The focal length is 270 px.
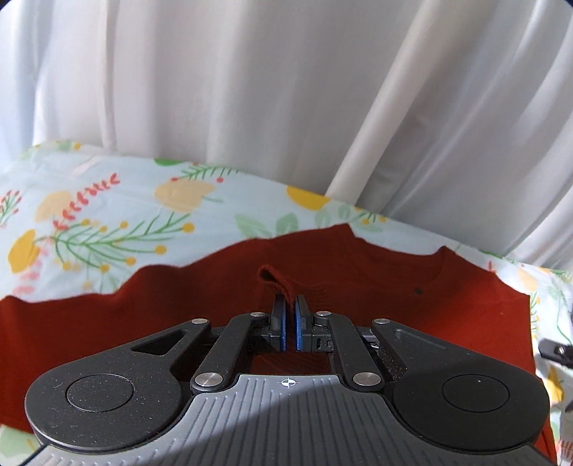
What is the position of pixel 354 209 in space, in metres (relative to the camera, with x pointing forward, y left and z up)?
(0.357, -0.089, 0.036)

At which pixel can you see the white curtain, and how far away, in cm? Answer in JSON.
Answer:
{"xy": [251, 90], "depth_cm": 28.0}

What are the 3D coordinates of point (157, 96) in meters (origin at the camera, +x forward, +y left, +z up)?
(0.290, 0.182, 0.189)

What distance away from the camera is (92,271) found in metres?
0.201

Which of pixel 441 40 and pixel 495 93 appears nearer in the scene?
pixel 441 40

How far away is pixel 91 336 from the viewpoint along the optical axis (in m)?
0.157

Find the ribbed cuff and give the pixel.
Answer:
(278,283)

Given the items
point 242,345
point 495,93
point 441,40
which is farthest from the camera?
point 495,93

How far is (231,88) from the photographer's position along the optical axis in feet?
0.905

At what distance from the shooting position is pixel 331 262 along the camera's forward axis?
0.274 metres

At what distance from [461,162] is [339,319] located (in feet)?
1.233

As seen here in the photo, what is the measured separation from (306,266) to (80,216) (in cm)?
26.6

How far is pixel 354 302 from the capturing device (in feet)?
0.796

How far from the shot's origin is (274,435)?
0.041 metres

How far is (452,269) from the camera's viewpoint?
1.048ft

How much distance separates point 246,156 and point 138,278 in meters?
0.224

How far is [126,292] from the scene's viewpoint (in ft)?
0.605

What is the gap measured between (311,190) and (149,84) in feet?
0.921

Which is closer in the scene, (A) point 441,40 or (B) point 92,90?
(A) point 441,40

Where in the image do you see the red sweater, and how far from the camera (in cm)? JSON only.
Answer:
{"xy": [358, 287], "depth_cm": 25.8}
